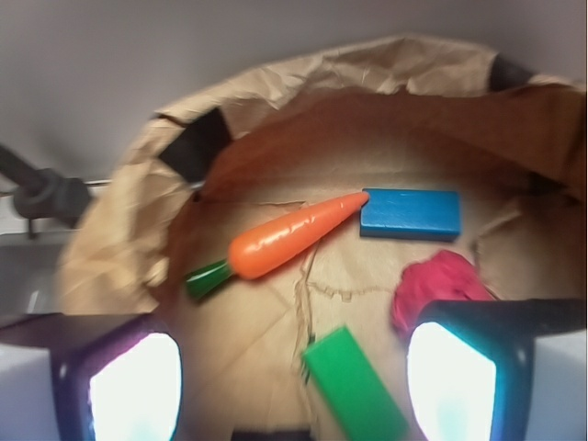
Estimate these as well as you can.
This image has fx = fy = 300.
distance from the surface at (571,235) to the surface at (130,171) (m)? 0.249 m
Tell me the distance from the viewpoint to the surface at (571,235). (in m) Depth: 0.158 m.
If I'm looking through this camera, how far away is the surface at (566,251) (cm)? 15.9 cm.
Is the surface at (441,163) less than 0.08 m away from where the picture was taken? no
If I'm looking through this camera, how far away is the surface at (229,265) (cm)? Approximately 19.4 cm.
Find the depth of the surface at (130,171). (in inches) Its depth is about 6.1 in.
